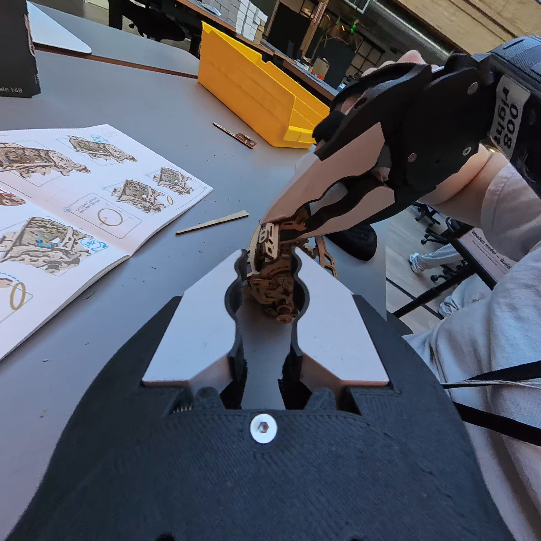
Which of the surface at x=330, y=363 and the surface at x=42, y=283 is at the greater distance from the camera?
the surface at x=42, y=283
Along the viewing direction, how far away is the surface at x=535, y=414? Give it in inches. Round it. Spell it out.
seven inches
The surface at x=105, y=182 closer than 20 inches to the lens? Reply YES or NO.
YES
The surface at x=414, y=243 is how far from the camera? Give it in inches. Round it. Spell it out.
one hundred nineteen inches
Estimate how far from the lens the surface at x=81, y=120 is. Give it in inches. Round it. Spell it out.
ten inches
